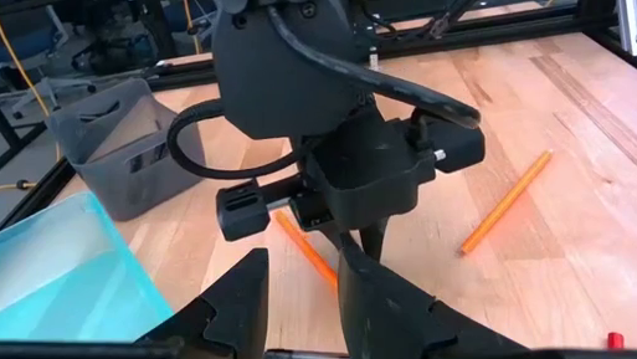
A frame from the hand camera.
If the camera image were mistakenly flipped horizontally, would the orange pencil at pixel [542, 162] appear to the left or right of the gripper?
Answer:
left
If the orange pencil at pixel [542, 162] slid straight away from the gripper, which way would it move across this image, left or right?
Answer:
right
